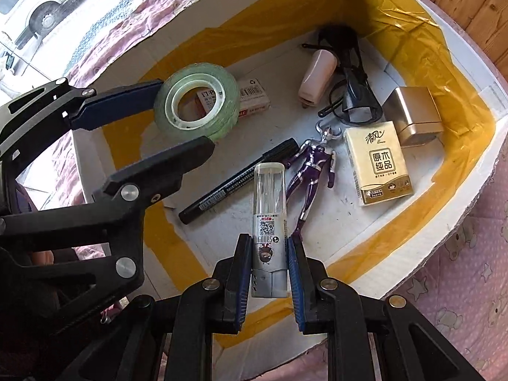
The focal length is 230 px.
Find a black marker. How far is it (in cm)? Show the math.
Position in the image: (286, 149)
Edge pixels: (179, 219), (296, 142)
Apparent span = √((296 - 179)² + (219 - 142)²) = 140 px
Real span ≈ 13.6 cm
Depth = focal length · real span / apparent span = 230 · 13.6 / 140 = 22.3 cm
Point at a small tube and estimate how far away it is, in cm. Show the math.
Position in the image: (269, 215)
Edge pixels: (253, 230), (285, 230)
Apparent span = 285 - 253 = 32 px
Real span ≈ 1.8 cm
Depth = focal length · real span / apparent span = 230 · 1.8 / 32 = 12.9 cm
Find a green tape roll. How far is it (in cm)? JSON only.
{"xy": [216, 124], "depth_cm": 10.7}
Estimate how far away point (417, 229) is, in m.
0.118
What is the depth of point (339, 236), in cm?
20.6
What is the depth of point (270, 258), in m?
0.114
